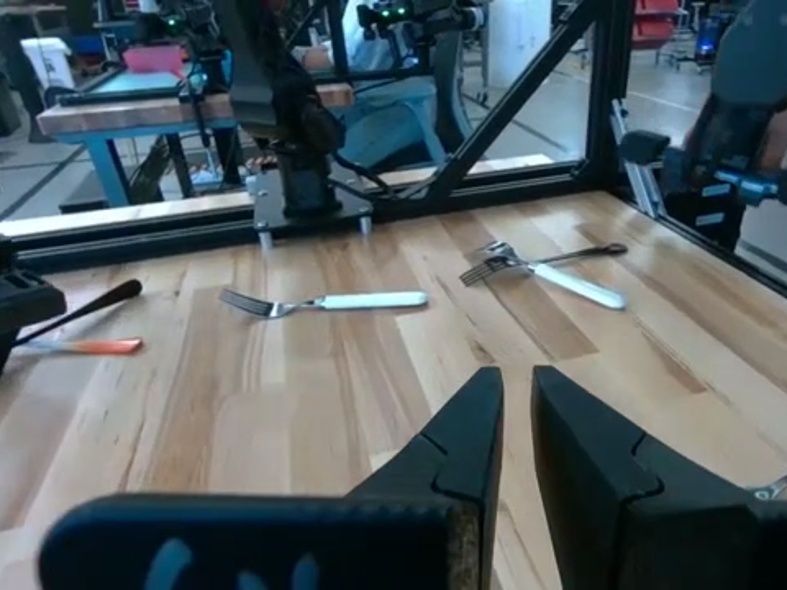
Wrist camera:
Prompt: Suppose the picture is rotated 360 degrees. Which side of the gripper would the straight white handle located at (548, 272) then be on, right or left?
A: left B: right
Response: B

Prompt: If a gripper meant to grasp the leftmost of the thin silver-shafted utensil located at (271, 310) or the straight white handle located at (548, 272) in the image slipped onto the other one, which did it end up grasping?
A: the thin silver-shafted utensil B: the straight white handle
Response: B

